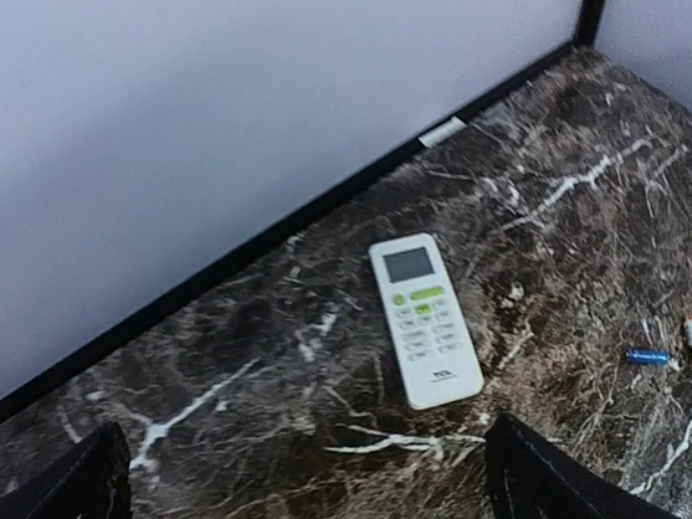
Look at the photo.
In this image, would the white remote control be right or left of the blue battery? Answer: left
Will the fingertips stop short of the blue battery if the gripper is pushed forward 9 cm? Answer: yes
